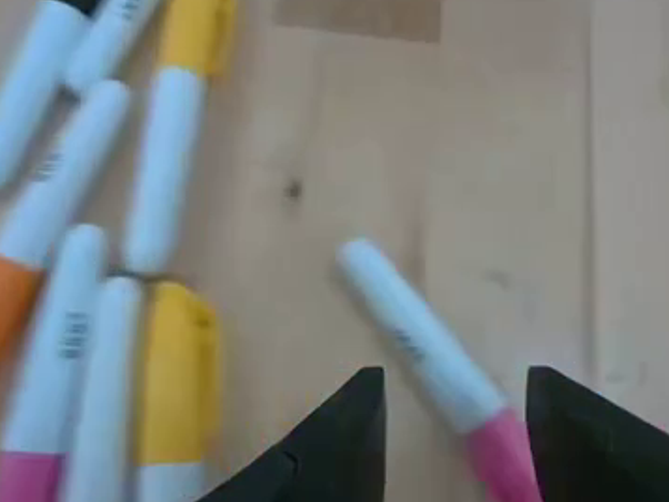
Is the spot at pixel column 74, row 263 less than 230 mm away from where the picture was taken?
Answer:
Yes.
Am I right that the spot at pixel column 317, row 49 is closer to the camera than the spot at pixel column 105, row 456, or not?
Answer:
No.
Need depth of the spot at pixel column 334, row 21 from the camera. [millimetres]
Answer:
173 mm.
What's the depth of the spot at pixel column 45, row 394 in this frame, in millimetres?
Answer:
128 mm.
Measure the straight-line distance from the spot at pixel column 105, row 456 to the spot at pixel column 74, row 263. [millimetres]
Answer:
43 mm.
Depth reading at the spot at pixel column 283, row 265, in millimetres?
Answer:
148 mm.
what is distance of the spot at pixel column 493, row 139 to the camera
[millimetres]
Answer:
160 mm.
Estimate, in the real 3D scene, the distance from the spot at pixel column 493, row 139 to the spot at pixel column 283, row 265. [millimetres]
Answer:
65 mm.
